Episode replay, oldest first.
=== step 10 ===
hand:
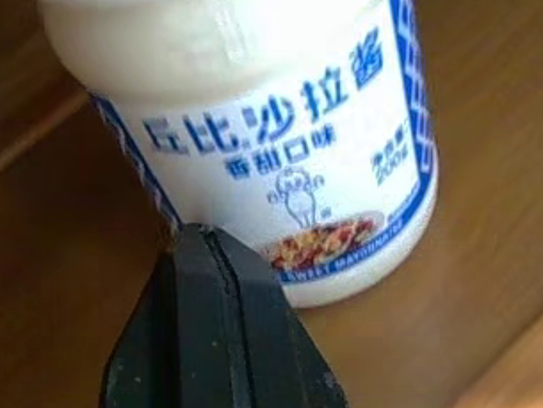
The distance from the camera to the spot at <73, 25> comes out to 9.7 cm.
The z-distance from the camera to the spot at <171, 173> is 11.9 cm.
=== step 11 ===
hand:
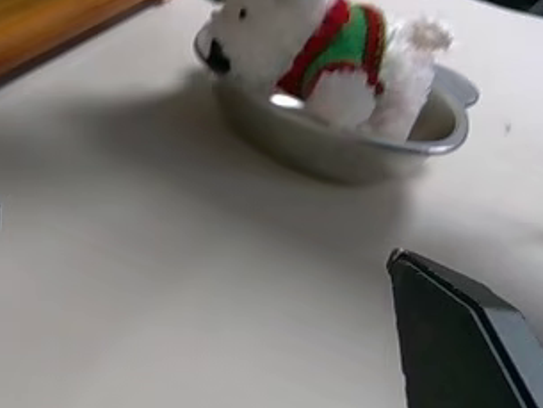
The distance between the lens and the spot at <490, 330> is 8.9 cm.
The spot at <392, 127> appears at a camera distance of 34.2 cm.
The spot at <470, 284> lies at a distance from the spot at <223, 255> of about 19.5 cm.
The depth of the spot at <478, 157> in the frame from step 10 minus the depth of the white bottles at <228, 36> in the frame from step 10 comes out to 7.4 cm.
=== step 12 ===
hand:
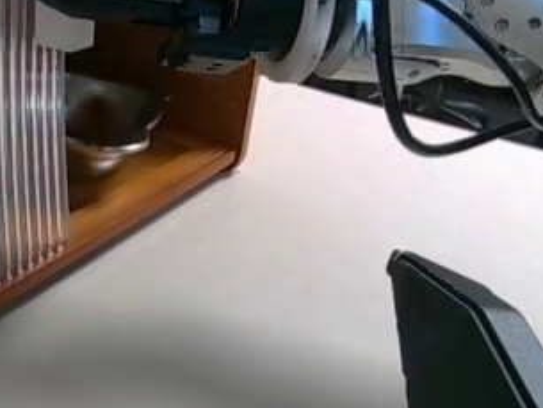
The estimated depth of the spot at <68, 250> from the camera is 35.6 cm.
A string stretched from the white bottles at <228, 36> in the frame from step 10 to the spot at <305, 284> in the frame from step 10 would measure 6.0 cm.
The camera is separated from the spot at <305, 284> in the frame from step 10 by 13.9 cm.
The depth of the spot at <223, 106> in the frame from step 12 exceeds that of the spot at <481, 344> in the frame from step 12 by 42.2 cm.
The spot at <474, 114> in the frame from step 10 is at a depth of 17.7 cm.
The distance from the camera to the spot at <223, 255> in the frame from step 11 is 28.9 cm.
